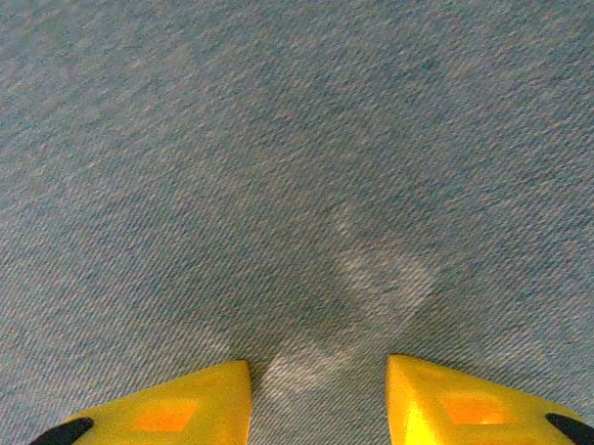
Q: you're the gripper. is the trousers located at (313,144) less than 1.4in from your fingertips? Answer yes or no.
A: no
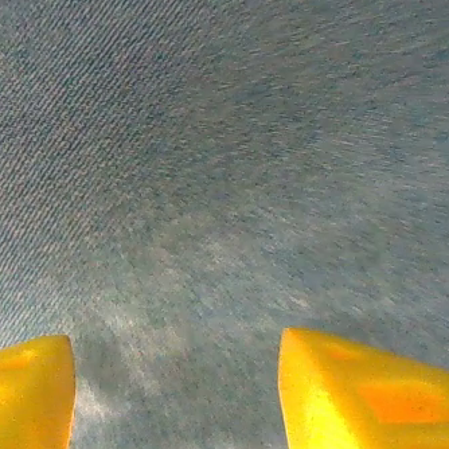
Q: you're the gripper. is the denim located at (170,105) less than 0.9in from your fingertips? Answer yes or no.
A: no
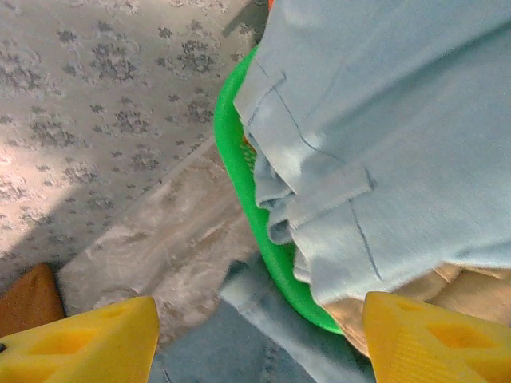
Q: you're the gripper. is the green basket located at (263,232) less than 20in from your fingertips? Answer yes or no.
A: yes
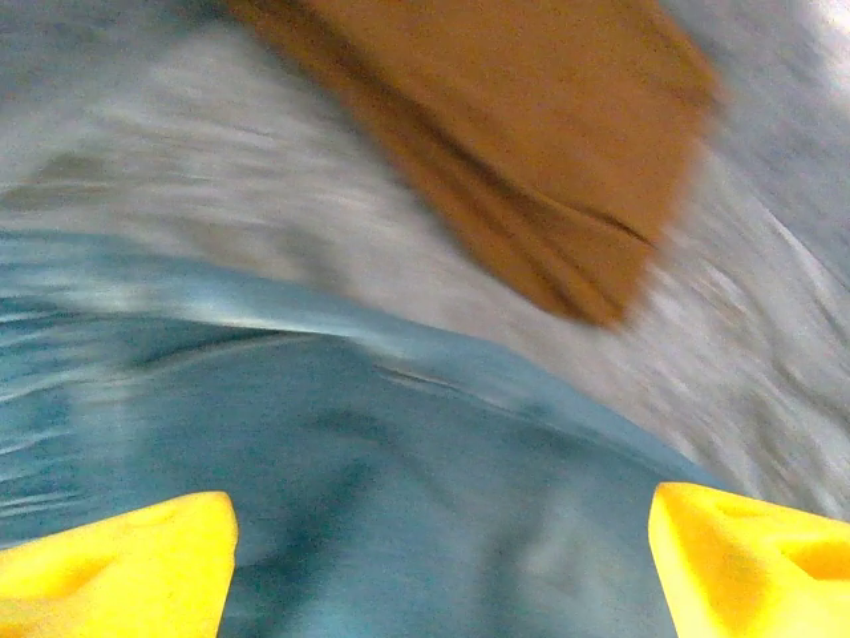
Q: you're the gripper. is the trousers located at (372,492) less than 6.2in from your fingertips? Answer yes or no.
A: no
